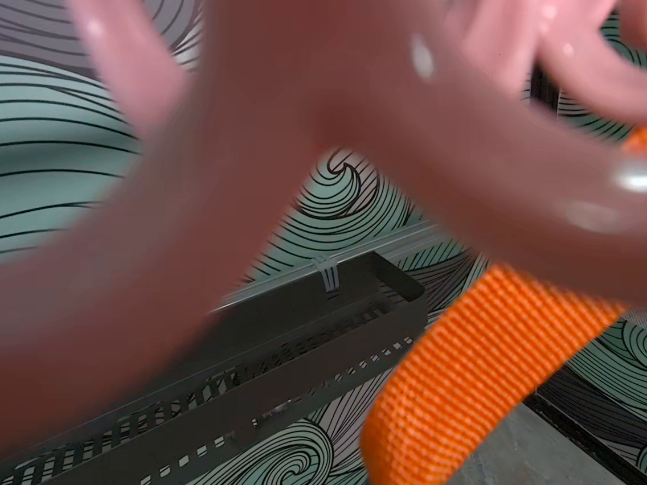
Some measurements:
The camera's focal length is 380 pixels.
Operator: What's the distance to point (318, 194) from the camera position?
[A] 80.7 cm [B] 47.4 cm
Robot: [B]
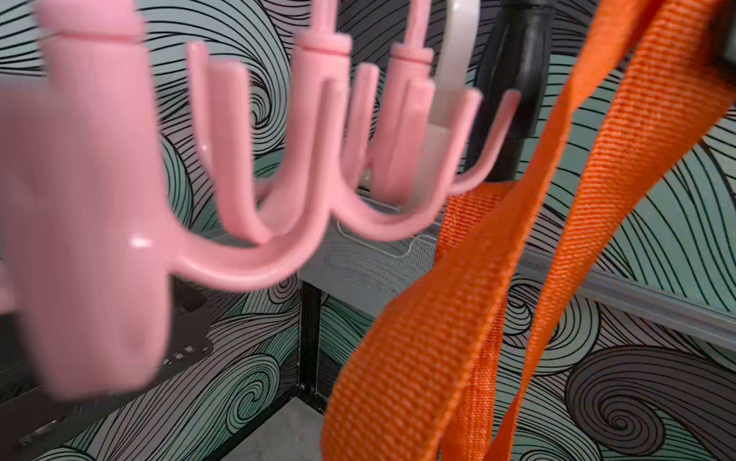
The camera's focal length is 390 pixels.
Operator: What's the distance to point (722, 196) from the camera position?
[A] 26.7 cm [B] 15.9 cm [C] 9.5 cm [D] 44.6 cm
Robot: [D]
